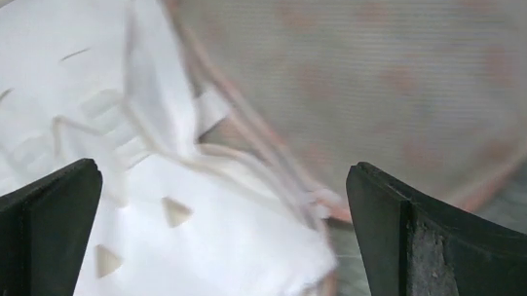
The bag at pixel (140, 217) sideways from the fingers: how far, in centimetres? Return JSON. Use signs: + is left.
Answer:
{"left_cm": 5.3}
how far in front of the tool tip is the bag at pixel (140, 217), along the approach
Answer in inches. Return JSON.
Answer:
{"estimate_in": 1.3}
